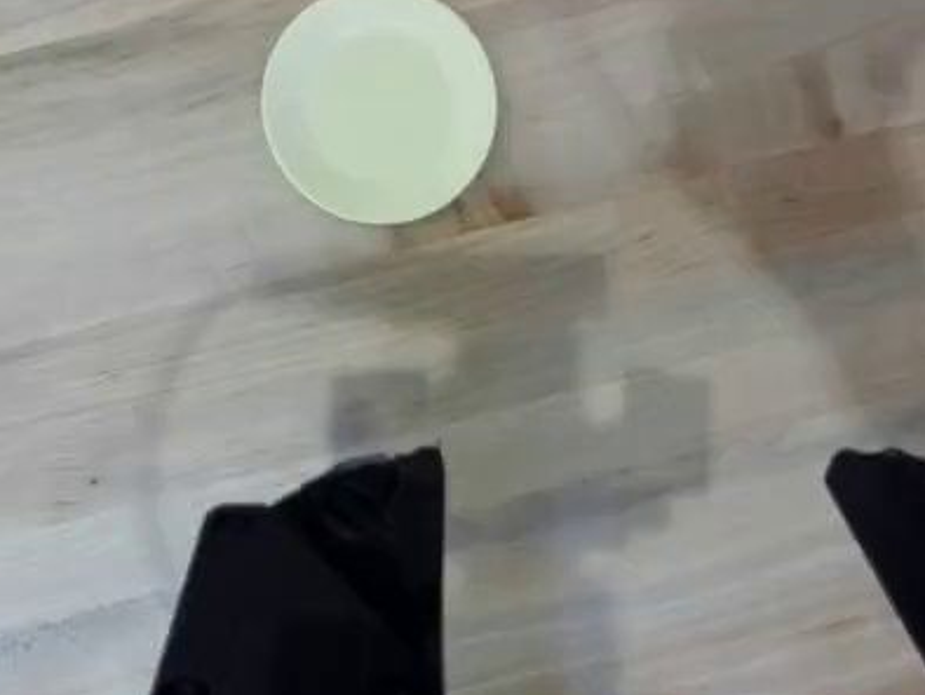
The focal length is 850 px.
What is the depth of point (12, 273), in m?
0.425
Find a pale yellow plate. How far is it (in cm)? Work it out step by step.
Position in the image: (381, 90)
Edges: (295, 19), (464, 188)
Size in the image = √((464 − 295)² + (188 − 19)²) = 239 px
True size ≈ 11.5 cm
Distance from the camera = focal length × true size ÷ size in the image = 850 × 11.5 ÷ 239 = 40.9 cm
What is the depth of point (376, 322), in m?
0.435
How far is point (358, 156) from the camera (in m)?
0.424
